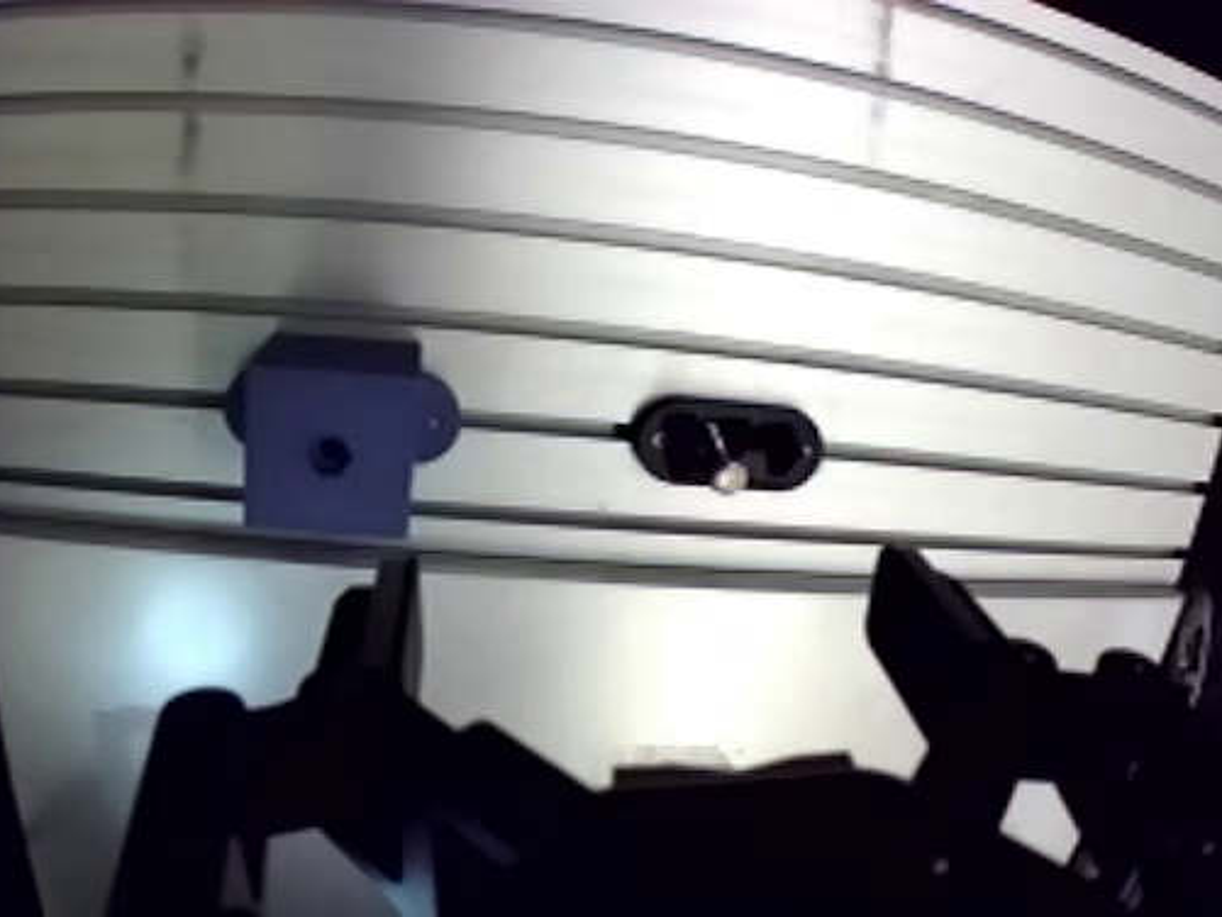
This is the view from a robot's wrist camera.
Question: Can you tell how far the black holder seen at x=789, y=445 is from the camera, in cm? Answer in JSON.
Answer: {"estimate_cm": 45.8}

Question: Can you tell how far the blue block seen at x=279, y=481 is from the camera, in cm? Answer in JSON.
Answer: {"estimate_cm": 40.6}

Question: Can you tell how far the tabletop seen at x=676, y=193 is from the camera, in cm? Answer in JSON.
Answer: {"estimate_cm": 44.2}

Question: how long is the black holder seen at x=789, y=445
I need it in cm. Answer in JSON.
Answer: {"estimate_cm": 11.1}

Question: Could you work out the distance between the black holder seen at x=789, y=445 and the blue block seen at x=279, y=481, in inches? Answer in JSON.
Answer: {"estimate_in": 9.9}

